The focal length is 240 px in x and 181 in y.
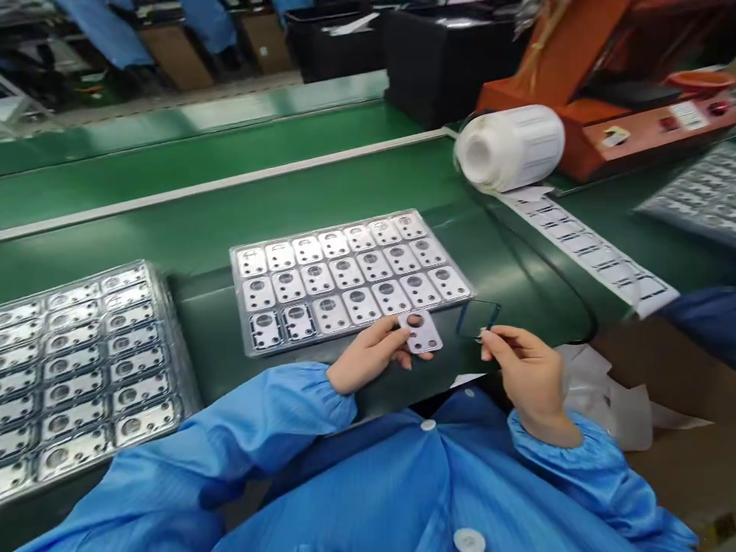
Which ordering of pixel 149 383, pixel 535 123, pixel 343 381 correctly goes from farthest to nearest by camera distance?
pixel 535 123 > pixel 149 383 > pixel 343 381

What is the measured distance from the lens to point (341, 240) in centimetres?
40.6

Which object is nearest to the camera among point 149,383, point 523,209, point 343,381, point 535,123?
point 343,381

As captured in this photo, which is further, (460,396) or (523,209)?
(523,209)

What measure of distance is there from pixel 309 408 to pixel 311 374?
39 mm

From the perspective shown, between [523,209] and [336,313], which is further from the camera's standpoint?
[523,209]

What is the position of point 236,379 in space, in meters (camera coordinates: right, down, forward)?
(-0.176, 0.185, 0.335)

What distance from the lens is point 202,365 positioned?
342 mm

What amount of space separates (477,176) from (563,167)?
15.1cm

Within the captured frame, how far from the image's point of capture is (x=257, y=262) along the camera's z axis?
39.2 cm

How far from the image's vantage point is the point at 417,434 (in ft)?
0.942

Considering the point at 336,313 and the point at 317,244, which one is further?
the point at 317,244

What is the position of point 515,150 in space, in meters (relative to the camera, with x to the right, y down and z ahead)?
(0.230, -0.260, 0.372)

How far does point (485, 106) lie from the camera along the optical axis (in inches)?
20.63

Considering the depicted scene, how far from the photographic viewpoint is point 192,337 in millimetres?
360

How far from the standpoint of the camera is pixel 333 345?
1.140 feet

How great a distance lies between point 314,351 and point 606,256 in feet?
1.645

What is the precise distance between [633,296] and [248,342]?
0.550 m

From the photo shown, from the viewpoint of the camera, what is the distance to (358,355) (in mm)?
260

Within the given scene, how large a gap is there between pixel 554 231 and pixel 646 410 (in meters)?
0.723

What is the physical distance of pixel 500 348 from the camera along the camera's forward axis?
9.99 inches

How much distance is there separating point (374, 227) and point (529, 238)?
269 millimetres

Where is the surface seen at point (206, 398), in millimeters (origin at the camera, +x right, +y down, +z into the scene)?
(-204, 206, 317)
